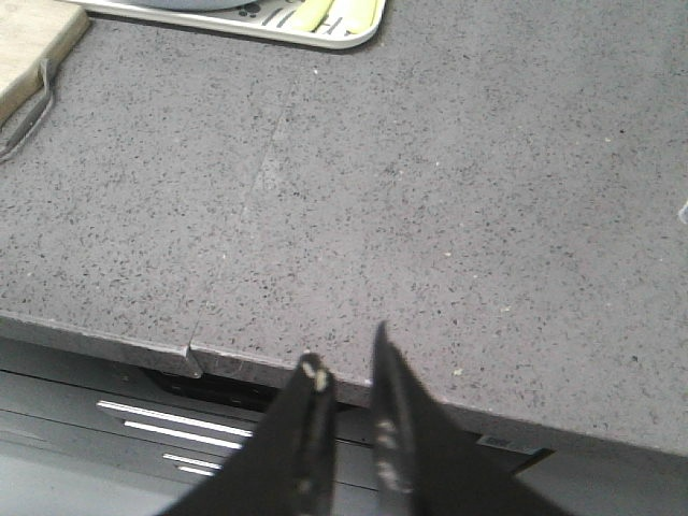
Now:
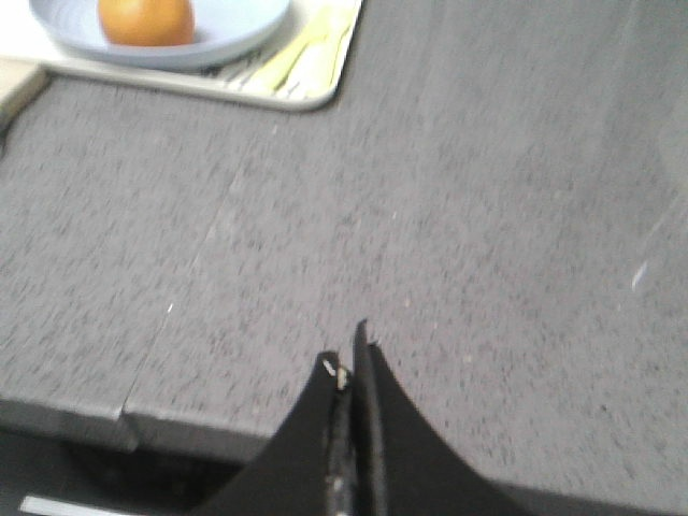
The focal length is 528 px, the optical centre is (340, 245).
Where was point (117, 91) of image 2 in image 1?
[158, 32]
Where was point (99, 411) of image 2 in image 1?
[168, 347]
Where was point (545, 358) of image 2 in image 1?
[581, 308]
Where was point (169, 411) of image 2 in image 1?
[229, 349]
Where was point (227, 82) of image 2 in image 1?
[266, 20]
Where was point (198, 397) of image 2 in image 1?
[254, 338]
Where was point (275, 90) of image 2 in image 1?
[316, 28]
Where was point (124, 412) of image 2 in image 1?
[190, 349]
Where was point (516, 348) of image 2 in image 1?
[553, 298]
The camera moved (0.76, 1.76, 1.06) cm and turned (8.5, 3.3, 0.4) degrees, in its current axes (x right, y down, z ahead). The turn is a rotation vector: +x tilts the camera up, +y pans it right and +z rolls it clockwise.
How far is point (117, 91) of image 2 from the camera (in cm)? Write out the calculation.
Same point in image 1: (158, 32)
Lens distortion: small
With the camera's turn undone = (158, 32) rotated by (-8.5, -3.3, -0.4) degrees = (132, 116)
Shift in y = 116 - 91 = 25 px
Pixels from centre = 116 - 245 = -129 px
Depth = (focal length * move down - pixels from centre * move ahead) / shift = (528 * 1.76 - (-129) * 1.06) / 25 = (929.28 - (-136.74)) / 25 = 1066.02 / 25 = 42.6 cm
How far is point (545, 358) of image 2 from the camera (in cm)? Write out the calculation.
Same point in image 1: (581, 308)
Lens distortion: small
With the camera's turn undone = (581, 308) rotated by (-8.5, -3.3, -0.4) degrees = (552, 385)
Shift in y = 385 - 358 = 27 px
Pixels from centre = 385 - 245 = 140 px
Depth = (focal length * move down - pixels from centre * move ahead) / shift = (528 * 1.76 - 140 * 1.06) / 27 = (929.28 - 148.4) / 27 = 780.88 / 27 = 28.9 cm
